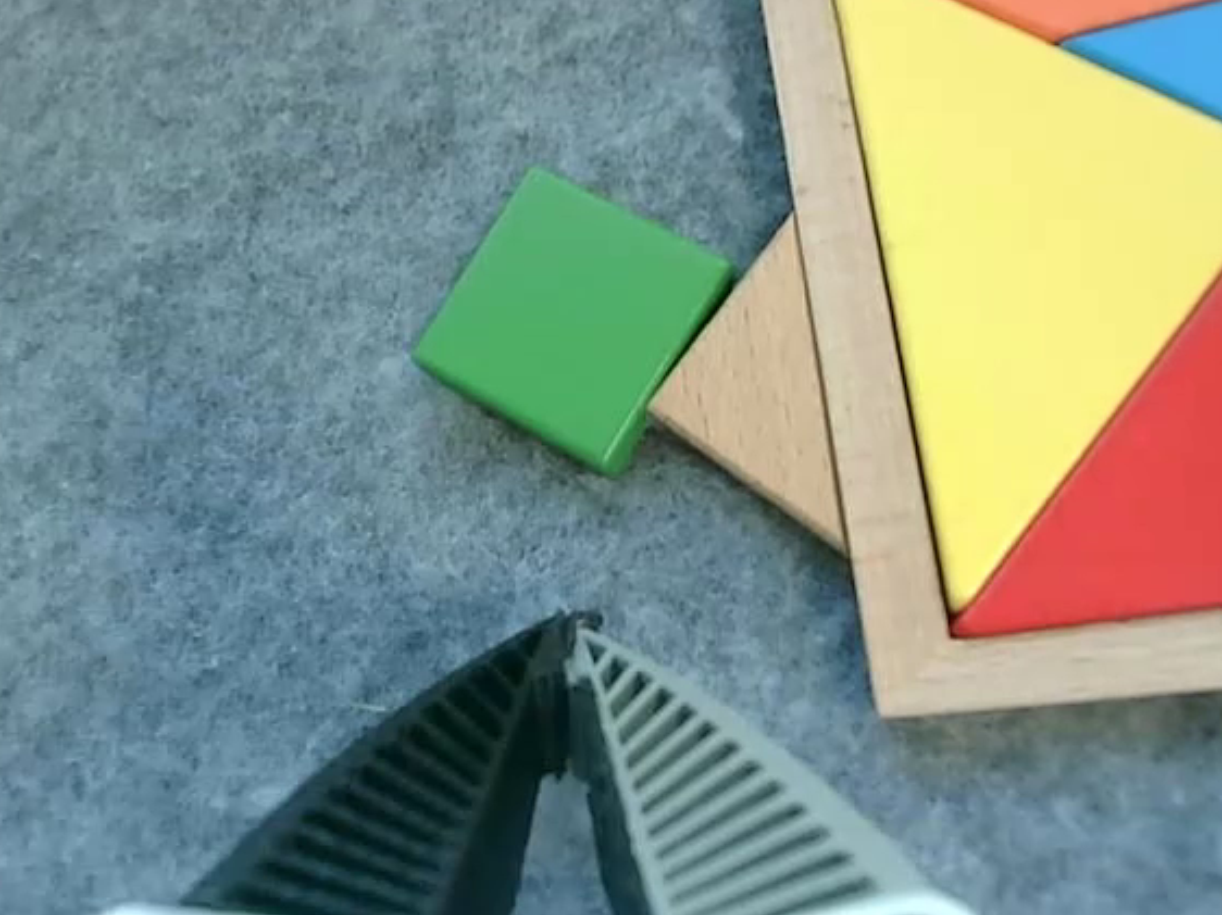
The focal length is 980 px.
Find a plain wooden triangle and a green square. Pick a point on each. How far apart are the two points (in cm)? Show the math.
Plain wooden triangle: at (740, 398), depth ~ 13.8 cm
Green square: at (581, 301), depth ~ 14.5 cm
Difference in the image plane ~ 2.7 cm
Depth difference = 14.5 - 13.8 = 0.7 cm
Total distance = sqrt(difference in the image plane**2 + depth difference**2) = sqrt(2.7**2 + 0.7**2) = 2.8 cm
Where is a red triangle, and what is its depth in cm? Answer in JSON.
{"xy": [1166, 520], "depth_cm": 11.9}
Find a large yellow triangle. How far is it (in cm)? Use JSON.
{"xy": [1060, 209], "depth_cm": 12.9}
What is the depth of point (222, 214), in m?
0.179
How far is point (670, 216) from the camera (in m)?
0.155
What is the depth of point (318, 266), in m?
0.171
